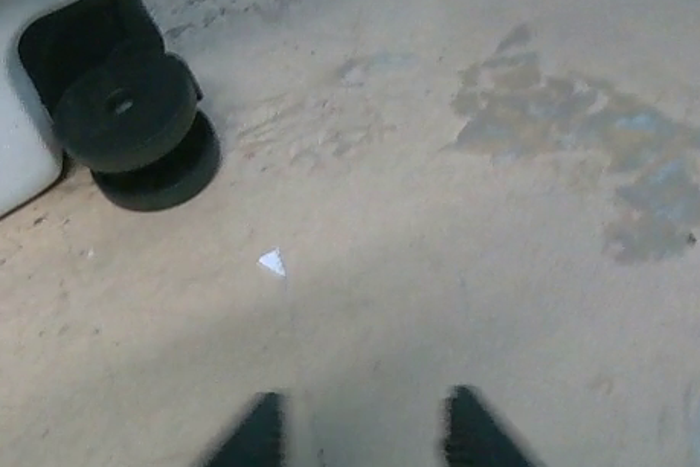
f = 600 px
width of the wheel in scene ... 6 centimetres
Euclidean the wheel at (134,121)–the table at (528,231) ... 16 centimetres
camera-to-table distance ... 25 centimetres
